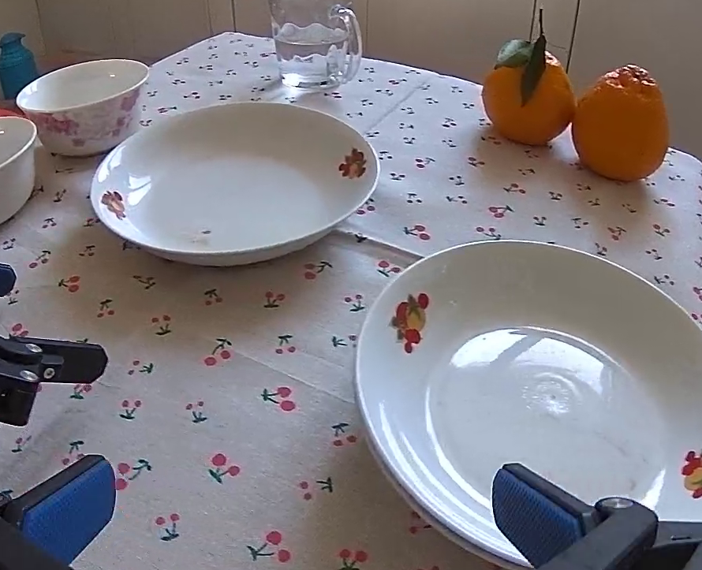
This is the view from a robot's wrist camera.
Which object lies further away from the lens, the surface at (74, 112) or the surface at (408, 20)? Looking at the surface at (74, 112) and the surface at (408, 20), the one further back is the surface at (408, 20).
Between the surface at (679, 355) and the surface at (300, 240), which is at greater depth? For the surface at (679, 355) versus the surface at (300, 240), the deeper object is the surface at (300, 240).
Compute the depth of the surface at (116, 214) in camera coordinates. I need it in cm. The distance between the camera and the surface at (116, 214) comes out to 34.1 cm.
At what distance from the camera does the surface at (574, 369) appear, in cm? The estimated depth of the surface at (574, 369) from the camera is 28.0 cm.
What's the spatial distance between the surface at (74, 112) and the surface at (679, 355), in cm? From the surface at (74, 112) to the surface at (679, 355) it is 41.8 cm.
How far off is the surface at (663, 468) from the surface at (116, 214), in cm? The segment joining the surface at (116, 214) and the surface at (663, 468) has a length of 33.1 cm.
